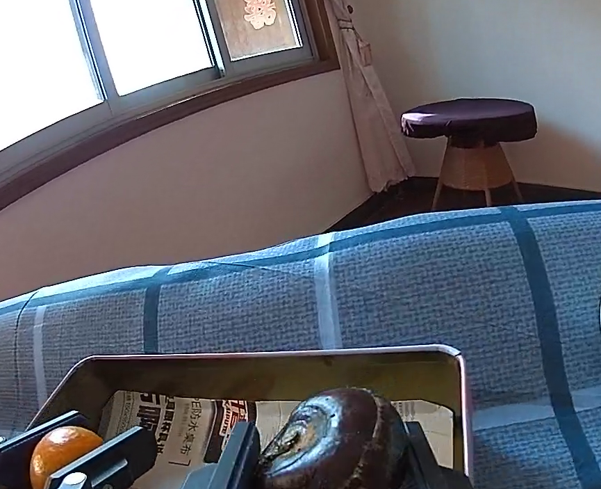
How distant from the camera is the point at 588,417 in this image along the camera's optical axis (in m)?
0.148

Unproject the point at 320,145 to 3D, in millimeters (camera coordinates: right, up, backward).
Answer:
(92, 482, -2024)

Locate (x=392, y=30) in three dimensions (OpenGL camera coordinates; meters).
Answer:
(0.479, 1.205, -2.127)

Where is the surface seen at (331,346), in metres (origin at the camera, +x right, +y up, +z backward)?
(0.014, -0.048, -0.199)

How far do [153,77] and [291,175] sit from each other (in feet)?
2.449

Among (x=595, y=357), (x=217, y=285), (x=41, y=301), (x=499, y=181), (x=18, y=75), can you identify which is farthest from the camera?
(x=499, y=181)

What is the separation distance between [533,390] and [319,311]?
110mm

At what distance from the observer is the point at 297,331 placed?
0.207 m

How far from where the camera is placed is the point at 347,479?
7.9 cm

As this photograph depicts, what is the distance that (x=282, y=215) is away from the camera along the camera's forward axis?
186.2 cm

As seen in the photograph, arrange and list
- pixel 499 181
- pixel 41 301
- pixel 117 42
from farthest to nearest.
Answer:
pixel 499 181
pixel 117 42
pixel 41 301

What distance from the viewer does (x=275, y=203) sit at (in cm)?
182.7

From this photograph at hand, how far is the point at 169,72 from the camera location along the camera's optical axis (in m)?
1.500

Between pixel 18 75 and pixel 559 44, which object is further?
pixel 559 44

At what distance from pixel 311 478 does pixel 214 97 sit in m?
1.610

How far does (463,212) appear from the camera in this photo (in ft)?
0.729

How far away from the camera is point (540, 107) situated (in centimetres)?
187.6

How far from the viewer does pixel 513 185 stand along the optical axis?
181.0 cm

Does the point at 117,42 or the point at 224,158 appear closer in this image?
the point at 117,42

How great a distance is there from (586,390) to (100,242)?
1321 millimetres

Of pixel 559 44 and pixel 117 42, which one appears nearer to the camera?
pixel 117 42

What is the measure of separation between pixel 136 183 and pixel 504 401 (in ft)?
4.407

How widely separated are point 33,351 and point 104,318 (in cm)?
7.4
